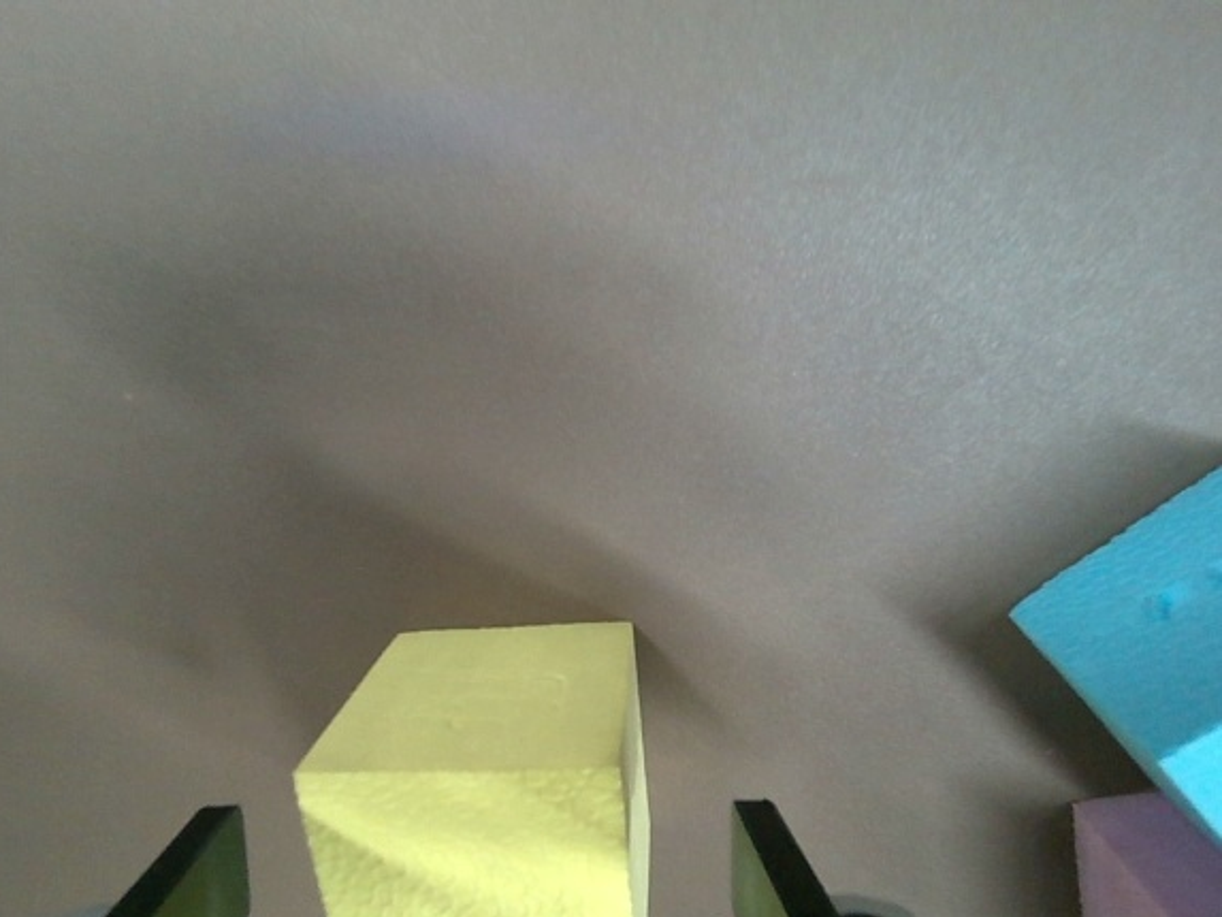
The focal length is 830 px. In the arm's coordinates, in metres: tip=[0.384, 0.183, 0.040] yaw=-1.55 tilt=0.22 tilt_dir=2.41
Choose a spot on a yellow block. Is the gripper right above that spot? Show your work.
Yellow block: pixel (476, 800)
Where the gripper would land: (490, 815)
Offset right in the image ≈ 0.003 m
Offset up in the image ≈ 0.022 m
Image right, in the arm's axes = (cos(yaw), sin(yaw)) = (cos(-1.55), sin(-1.55)) = (0.021, -1.000)
Image up, in the arm's axes = (-sin(yaw), cos(yaw)) = (1.000, 0.021)
Move = offset right · image right + offset up · image up = 0.003 · (0.021, -1.000) + 0.022 · (1.000, 0.021) = (0.022, -0.003) m
Target = tip + move = (0.384, 0.183) + (0.022, -0.003) = (0.406, 0.180) m
Length of the move = √(0.022² + (-0.003)²) = 0.022 m
Lined up (within 0.02 m)? 0.022 ≥ 0.02, so no
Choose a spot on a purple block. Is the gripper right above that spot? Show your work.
Purple block: pixel (1148, 864)
Where the gripper would land: (490, 815)
Offset right in the image ≈ 0.136 m
Offset up in the image ≈ -0.018 m
Image right, in the arm's axes = (cos(yaw), sin(yaw)) = (cos(-1.55), sin(-1.55)) = (0.021, -1.000)
Image up, in the arm's axes = (-sin(yaw), cos(yaw)) = (1.000, 0.021)
Move = offset right · image right + offset up · image up = 0.136 · (0.021, -1.000) + (-0.018) · (1.000, 0.021) = (-0.015, -0.136) m
Target = tip + move = (0.384, 0.183) + (-0.015, -0.136) = (0.369, 0.047) m
Length of the move = √((-0.015)² + (-0.136)²) = 0.137 m
Lined up (within 0.02 m)? 0.137 ≥ 0.02, so no
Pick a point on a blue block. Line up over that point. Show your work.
Blue block: pixel (1129, 619)
Where the gripper would land: (490, 815)
Offset right in the image ≈ 0.121 m
Offset up in the image ≈ 0.038 m
Image right, in the arm's axes = (cos(yaw), sin(yaw)) = (cos(-1.55), sin(-1.55)) = (0.021, -1.000)
Image up, in the arm's axes = (-sin(yaw), cos(yaw)) = (1.000, 0.021)
Move = offset right · image right + offset up · image up = 0.121 · (0.021, -1.000) + 0.038 · (1.000, 0.021) = (0.041, -0.120) m
Target = tip + move = (0.384, 0.183) + (0.041, -0.120) = (0.425, 0.063) m
Length of the move = √(0.041² + (-0.120)²) = 0.127 m
Lined up before moving (within 0.02 m)? 0.127 ≥ 0.02, so no
